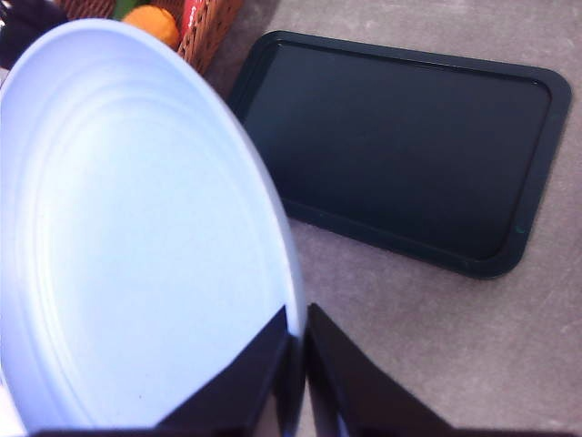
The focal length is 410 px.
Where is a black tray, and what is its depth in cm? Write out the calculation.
Pixel: (415, 154)
Endpoints: (234, 87), (544, 183)
Size in pixels = √((544 - 234)² + (183 - 87)²) = 325 px
Actual size ≈ 26.7 cm
Depth = focal length × actual size / size in pixels = 410 × 26.7 / 325 = 33.7 cm
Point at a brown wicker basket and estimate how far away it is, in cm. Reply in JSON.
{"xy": [215, 17], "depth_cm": 35.4}
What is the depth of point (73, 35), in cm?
14.6
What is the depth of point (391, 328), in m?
0.283
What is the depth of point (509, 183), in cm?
28.4
